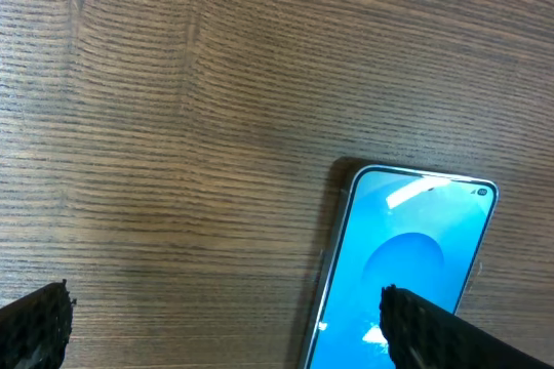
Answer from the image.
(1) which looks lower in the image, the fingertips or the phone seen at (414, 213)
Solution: the fingertips
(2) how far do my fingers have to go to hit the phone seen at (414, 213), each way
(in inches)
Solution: right 3.0, then up 0.0, then forward 1.9
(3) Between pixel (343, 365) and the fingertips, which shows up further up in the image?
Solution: the fingertips
